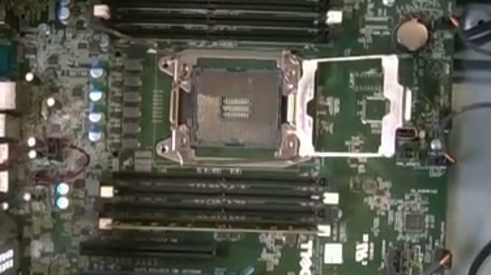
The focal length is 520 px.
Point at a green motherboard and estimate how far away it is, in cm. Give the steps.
Position in the image: (233, 125)
Edges: (19, 180), (446, 184)
Apparent span = sqrt((446 - 19)**2 + (184 - 180)**2) = 427 px
True span ~ 28.5 cm
Depth = focal length * true span / apparent span = 520 * 28.5 / 427 = 34.7 cm
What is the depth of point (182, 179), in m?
0.341
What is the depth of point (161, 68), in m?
0.341
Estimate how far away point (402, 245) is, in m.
0.347
